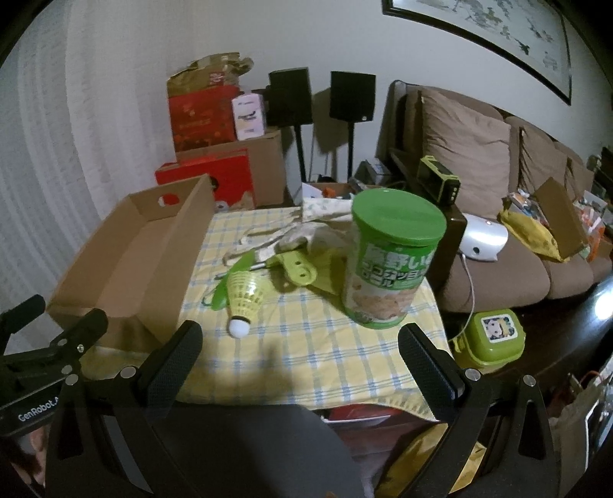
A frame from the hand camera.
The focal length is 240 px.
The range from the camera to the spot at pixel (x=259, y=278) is 30.4 cm.
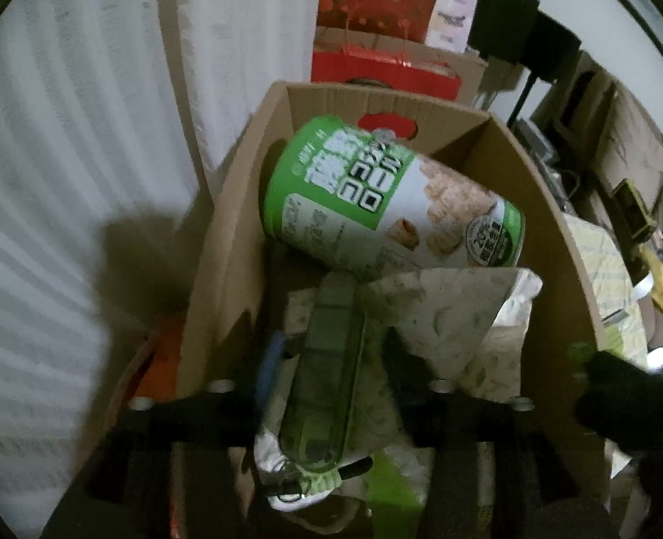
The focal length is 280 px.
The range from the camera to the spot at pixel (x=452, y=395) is 7.3 cm.
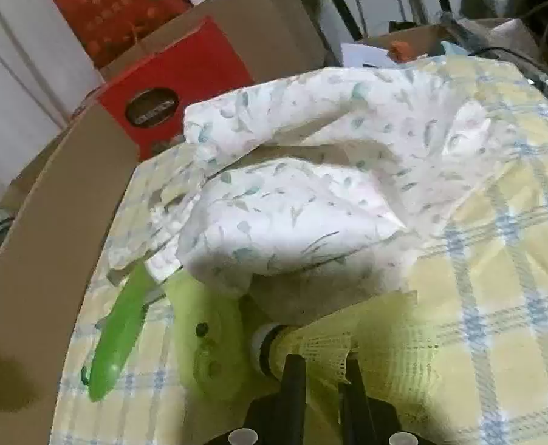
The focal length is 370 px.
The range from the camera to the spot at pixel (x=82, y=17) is 58.6 cm.
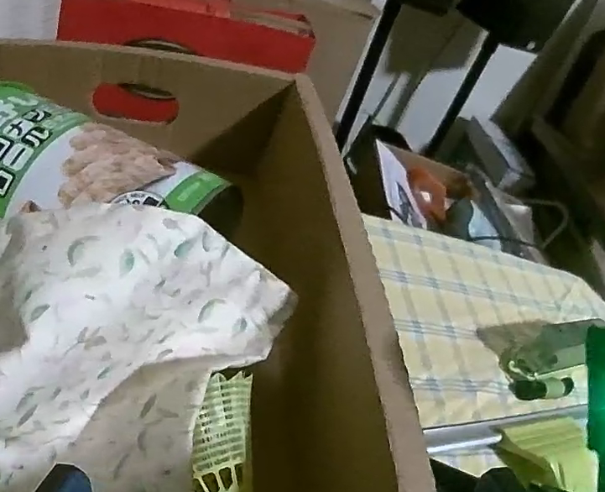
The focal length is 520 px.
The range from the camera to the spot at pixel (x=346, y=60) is 67.0 cm.
